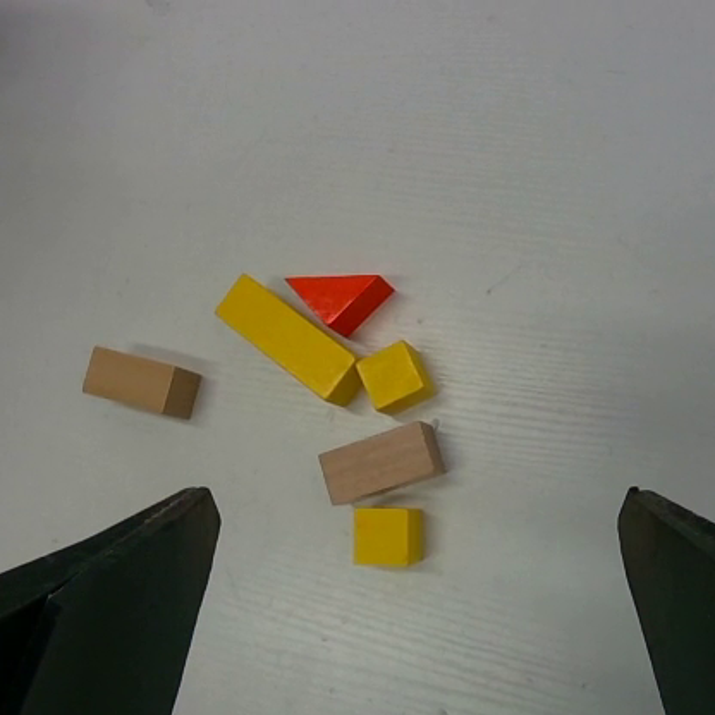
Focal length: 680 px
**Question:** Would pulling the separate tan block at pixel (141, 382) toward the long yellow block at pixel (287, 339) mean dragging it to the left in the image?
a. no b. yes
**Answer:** a.

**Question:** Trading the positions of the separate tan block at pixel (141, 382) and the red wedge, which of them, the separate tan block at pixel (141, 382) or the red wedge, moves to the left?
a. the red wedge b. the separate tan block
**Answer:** a.

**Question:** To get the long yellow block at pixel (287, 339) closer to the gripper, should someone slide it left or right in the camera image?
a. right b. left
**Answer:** a.

